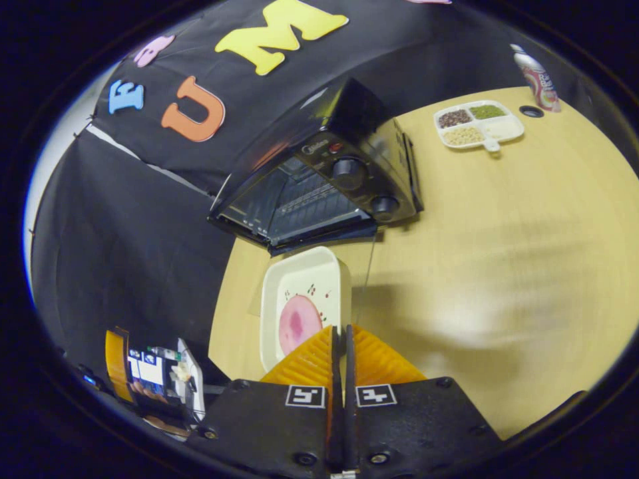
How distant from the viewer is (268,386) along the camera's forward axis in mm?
65

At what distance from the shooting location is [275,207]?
0.488 meters

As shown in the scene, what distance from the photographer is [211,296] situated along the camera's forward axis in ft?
3.593

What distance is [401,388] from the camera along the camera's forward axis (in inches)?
2.30

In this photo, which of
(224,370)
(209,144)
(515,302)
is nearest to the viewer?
(515,302)

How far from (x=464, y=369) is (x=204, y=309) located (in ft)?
4.140

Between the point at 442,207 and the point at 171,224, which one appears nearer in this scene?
the point at 442,207

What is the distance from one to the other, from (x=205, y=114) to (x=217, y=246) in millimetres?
817

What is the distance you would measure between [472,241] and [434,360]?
17.1 centimetres

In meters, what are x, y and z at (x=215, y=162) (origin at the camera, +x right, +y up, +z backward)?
(-0.463, 0.382, -0.804)

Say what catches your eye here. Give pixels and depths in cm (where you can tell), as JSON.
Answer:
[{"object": "round pink food", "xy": [298, 323], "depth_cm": 18.8}, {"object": "bottle", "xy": [537, 70]}, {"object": "oven", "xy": [323, 179]}, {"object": "white dish", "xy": [304, 287], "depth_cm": 20.6}]

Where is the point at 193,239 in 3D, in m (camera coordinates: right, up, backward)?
(-0.687, 0.002, -1.012)

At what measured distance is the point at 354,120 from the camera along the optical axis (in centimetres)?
19.0

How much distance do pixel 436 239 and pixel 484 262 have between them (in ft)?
0.250

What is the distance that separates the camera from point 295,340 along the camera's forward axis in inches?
7.10

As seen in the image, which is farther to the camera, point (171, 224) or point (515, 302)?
point (171, 224)

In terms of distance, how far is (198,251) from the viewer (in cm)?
109.1

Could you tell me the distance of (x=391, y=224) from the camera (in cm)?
31.9
